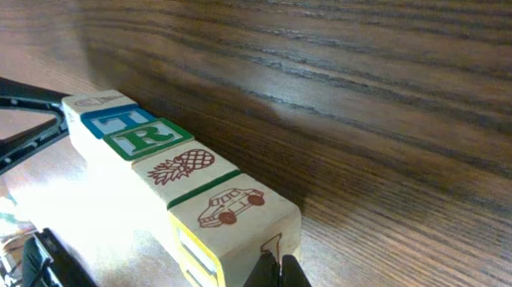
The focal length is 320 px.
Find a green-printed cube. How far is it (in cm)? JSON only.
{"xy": [140, 141], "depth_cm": 13.4}
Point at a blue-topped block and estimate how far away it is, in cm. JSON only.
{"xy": [104, 122], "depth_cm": 14.8}
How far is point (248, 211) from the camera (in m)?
0.097
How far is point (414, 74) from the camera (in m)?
0.079
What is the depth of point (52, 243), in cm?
51.3
